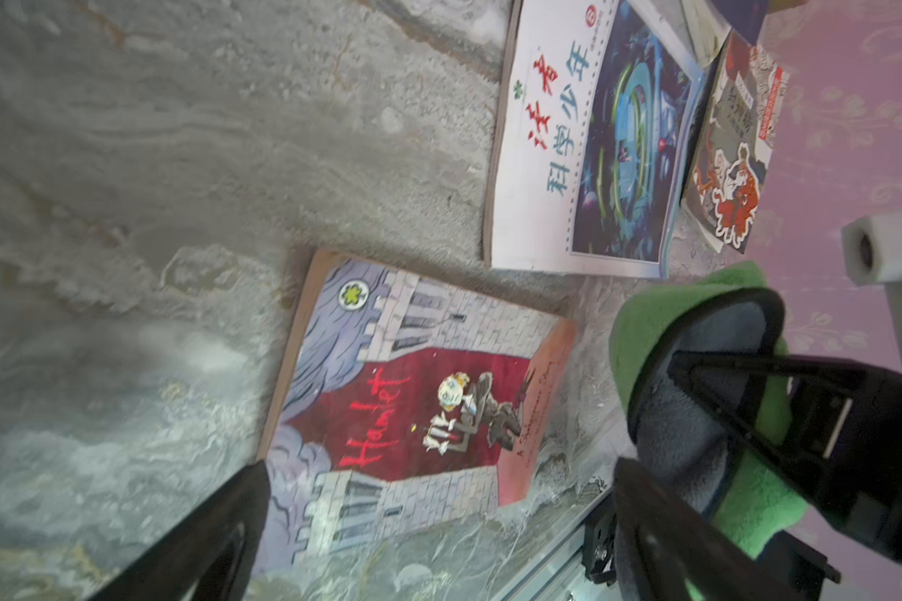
is the book at column 422, row 369 over 10 inches wide
True or false?
=> False.
